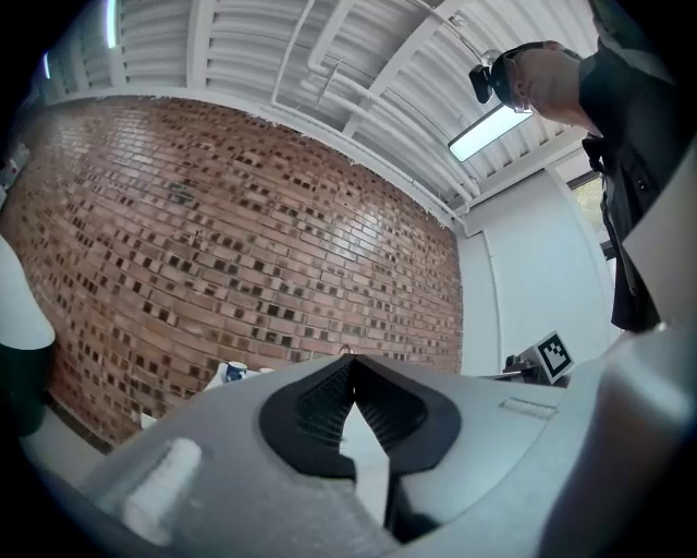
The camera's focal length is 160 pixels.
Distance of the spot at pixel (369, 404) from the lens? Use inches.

about 3.2 in

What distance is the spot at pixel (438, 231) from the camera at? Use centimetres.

about 166.4 cm

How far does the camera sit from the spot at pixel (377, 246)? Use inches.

about 44.9 in

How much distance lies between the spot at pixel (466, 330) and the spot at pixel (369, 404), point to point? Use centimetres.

about 181.8 cm

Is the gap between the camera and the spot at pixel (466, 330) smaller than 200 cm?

yes

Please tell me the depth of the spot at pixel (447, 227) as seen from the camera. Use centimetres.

about 181.7 cm

